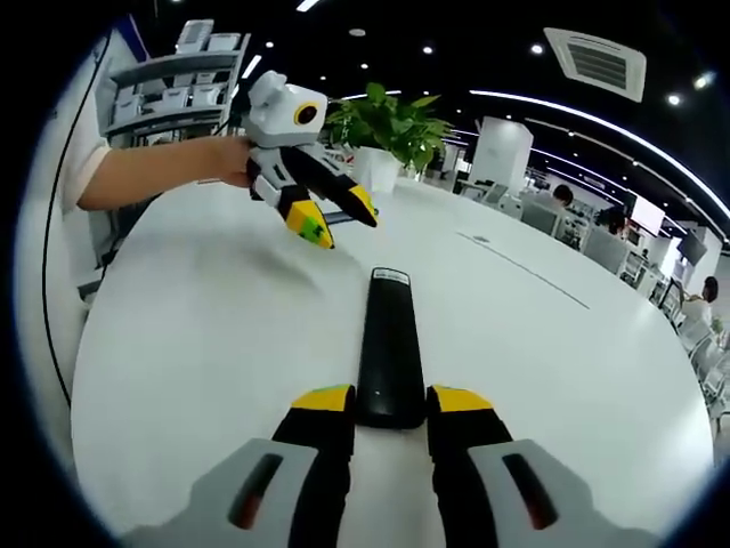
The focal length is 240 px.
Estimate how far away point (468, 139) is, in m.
5.059
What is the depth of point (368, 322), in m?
0.162
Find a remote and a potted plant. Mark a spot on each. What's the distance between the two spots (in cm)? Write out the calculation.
Remote: at (390, 348), depth ≈ 14.0 cm
Potted plant: at (384, 135), depth ≈ 54.2 cm
Offset across the image ≈ 41.3 cm
Depth offset = 54.2 - 14.0 = 40.2 cm
Distance = √(offset across the image² + depth offset²) = √(41.3² + 40.2²) = 57.6 cm
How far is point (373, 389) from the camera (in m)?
0.114
